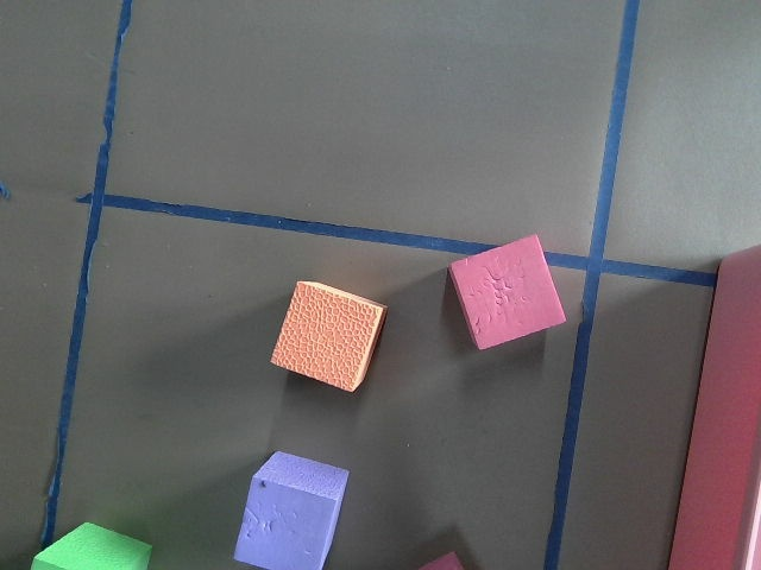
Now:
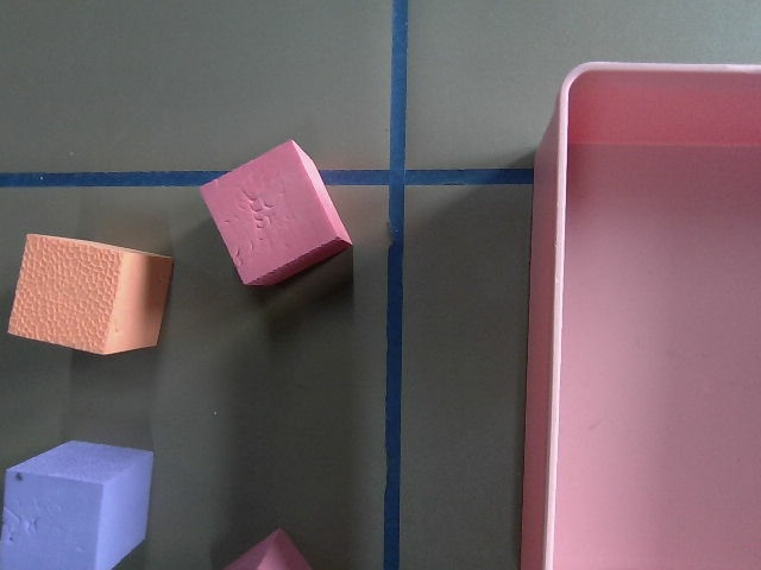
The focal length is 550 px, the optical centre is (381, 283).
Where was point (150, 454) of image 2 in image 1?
[347, 472]
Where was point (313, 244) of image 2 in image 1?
[542, 324]
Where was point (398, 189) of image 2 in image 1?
[595, 275]
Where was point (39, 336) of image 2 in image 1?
[298, 369]
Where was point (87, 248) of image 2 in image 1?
[348, 301]
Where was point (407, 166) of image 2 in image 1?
[605, 256]
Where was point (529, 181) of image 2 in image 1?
[710, 284]
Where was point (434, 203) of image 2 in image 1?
[625, 292]
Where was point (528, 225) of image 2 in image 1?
[705, 322]
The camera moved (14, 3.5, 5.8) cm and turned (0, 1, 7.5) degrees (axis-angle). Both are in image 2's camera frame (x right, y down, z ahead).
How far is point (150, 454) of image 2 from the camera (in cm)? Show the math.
Same point in image 1: (347, 472)
Lens distortion: small
Without the rotation = (347, 472) rotated by (0, -1, -7.5) degrees = (362, 476)
Disparity in x = 362 - 150 = 212 px
Pixels from centre = 362 - 381 = -19 px
Depth = (focal length * move right - pixels from centre * move ahead) / disparity = (550 * 14 - (-19) * 5.8) / 212 = (7700 - (-110.2)) / 212 = 7810.2 / 212 = 36.8 cm
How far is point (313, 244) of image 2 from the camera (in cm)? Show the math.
Same point in image 1: (542, 324)
Lens distortion: small
Without the rotation = (542, 324) rotated by (0, -1, -7.5) degrees = (536, 303)
Disparity in x = 536 - 313 = 223 px
Pixels from centre = 536 - 381 = 155 px
Depth = (focal length * move right - pixels from centre * move ahead) / disparity = (550 * 14 - 155 * 5.8) / 223 = (7700 - 899) / 223 = 6801 / 223 = 30.5 cm
